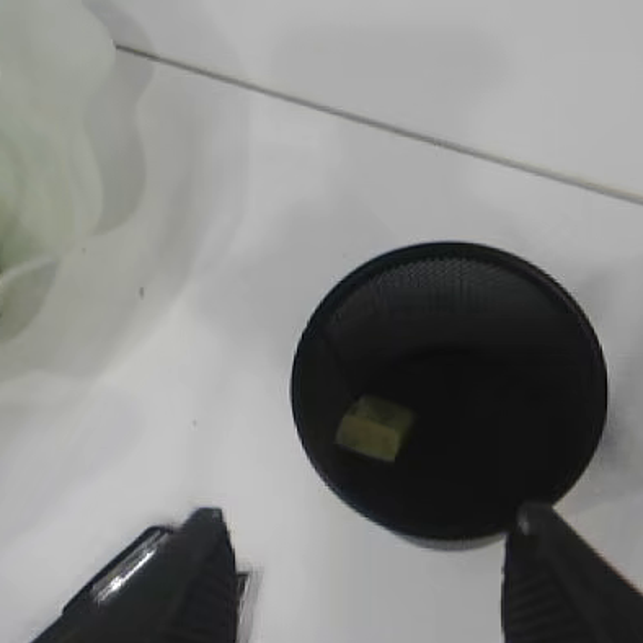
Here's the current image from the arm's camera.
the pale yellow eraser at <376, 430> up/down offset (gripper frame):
Down: 6 cm.
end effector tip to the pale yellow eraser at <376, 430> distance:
16 cm.
